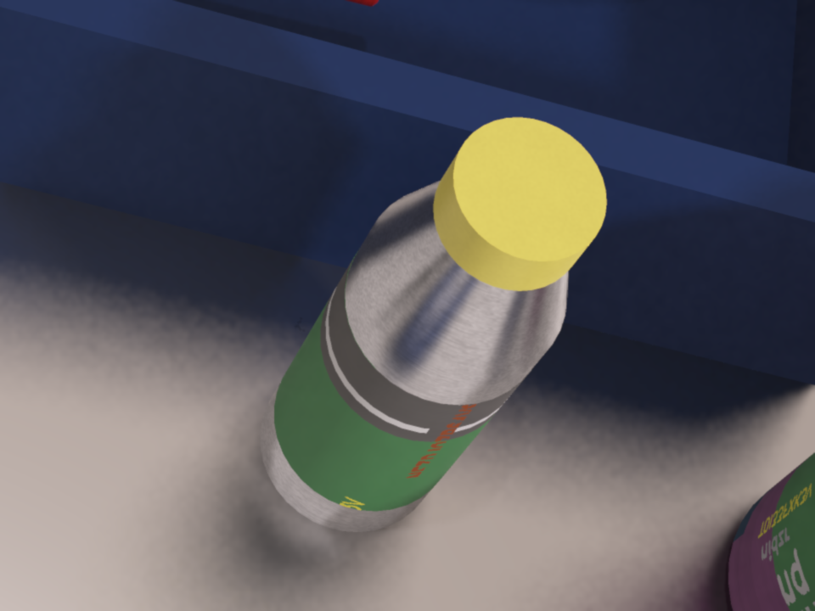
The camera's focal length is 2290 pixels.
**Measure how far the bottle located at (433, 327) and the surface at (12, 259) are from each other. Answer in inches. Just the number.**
5.4

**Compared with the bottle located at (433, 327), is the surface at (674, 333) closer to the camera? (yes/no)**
No

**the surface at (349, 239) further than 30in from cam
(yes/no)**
No

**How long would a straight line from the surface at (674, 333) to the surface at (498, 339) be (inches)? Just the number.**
5.3

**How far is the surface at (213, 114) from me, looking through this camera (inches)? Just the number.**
19.9

